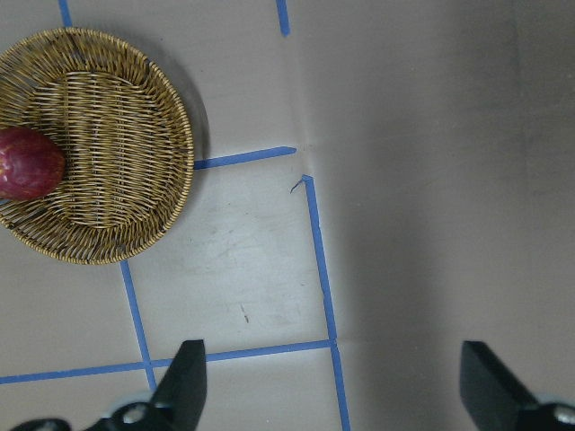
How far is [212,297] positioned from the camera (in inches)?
20.13

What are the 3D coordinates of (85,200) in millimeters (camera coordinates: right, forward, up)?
(-245, 489, 17)

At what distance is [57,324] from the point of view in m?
0.531

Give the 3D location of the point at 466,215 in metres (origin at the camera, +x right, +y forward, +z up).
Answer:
(0.193, 0.474, 0.001)

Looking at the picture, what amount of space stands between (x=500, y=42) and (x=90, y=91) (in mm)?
441

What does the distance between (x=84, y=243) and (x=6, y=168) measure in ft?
0.372

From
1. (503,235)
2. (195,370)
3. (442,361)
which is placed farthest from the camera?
(442,361)

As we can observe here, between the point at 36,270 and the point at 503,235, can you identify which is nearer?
the point at 503,235

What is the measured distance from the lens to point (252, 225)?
0.490m

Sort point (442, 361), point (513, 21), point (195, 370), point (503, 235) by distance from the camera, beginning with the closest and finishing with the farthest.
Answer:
1. point (195, 370)
2. point (513, 21)
3. point (503, 235)
4. point (442, 361)

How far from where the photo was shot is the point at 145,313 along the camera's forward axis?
0.521 meters

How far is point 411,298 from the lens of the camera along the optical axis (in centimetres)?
49.7

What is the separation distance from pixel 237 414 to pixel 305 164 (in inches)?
13.19

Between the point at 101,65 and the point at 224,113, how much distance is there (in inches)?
5.54

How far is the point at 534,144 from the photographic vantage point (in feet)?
1.486

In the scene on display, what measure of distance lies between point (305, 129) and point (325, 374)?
0.302 metres

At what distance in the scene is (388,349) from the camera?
1.680 feet

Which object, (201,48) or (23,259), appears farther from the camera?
(23,259)

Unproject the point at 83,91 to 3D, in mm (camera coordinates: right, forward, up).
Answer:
(-235, 462, 138)

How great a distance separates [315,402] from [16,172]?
432mm

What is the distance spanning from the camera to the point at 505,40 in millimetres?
431

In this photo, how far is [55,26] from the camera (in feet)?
1.499

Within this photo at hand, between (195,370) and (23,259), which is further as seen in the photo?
(23,259)
